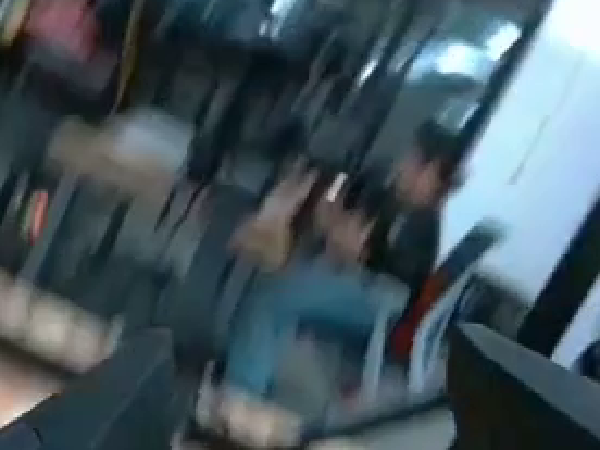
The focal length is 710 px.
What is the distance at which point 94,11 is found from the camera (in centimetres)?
404.8

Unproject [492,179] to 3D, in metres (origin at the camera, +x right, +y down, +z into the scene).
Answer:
(1.207, -0.289, 4.582)

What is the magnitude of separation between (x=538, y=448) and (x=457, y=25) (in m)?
4.627

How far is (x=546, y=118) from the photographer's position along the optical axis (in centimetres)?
454.2

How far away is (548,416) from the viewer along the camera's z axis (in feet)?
0.256

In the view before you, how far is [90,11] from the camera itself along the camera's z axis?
4043 mm

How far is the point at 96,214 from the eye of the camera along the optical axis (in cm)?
274.1

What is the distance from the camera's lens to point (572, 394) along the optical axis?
8.2 centimetres

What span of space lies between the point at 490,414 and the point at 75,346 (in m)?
0.891

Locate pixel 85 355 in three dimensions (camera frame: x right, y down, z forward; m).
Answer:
(-0.281, 0.170, 0.898)

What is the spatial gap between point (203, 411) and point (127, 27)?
3.608 meters

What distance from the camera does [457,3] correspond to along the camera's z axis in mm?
4416

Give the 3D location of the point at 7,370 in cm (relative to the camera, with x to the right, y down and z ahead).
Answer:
(-34.4, 17.1, 79.9)

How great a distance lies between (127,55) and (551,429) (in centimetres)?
428.7

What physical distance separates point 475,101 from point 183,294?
12.989 feet

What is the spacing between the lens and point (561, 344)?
805mm

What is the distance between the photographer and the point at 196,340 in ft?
2.629
